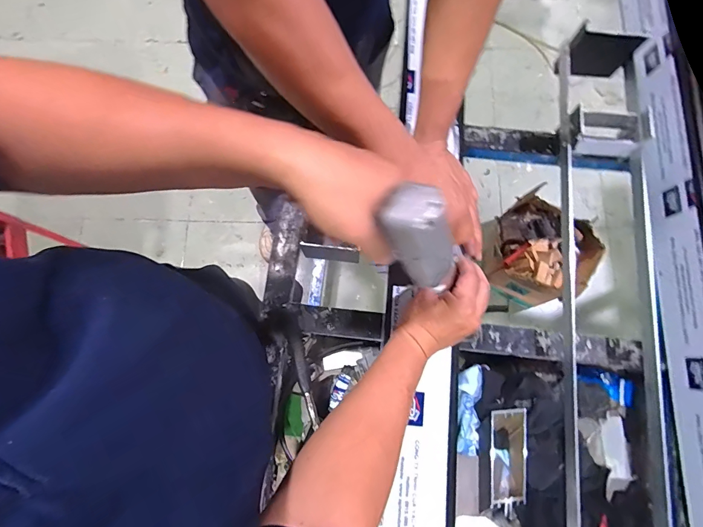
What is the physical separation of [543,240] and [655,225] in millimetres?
711

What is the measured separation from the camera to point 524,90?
1619mm

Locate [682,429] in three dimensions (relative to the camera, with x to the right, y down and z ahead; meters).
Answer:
(0.471, 0.236, 0.540)

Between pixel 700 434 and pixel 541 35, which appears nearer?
pixel 700 434

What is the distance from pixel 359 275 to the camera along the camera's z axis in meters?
1.48

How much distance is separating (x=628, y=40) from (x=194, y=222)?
1.38m

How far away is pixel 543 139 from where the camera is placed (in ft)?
2.13

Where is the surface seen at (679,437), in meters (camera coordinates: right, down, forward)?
(0.469, 0.249, 0.544)

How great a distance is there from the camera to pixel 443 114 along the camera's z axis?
506mm

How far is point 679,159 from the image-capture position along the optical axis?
56.6 centimetres

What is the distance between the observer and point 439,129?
513 millimetres

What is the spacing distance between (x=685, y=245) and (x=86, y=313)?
0.72m

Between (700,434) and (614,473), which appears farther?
(614,473)

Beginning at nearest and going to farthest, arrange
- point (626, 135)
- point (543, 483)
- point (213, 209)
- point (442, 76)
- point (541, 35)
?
point (442, 76) → point (543, 483) → point (626, 135) → point (213, 209) → point (541, 35)

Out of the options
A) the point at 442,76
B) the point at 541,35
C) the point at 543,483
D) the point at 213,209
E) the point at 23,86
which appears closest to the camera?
the point at 23,86

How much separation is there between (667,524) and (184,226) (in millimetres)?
1527

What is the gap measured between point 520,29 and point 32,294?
207.9 centimetres

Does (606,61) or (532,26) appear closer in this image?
(606,61)

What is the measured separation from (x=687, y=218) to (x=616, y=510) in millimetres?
458

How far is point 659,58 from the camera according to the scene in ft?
2.04

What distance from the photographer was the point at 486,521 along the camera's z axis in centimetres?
61.5

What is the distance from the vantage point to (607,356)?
0.57 meters

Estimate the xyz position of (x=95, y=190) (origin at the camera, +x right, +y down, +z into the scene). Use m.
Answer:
(-0.207, -0.059, 0.307)
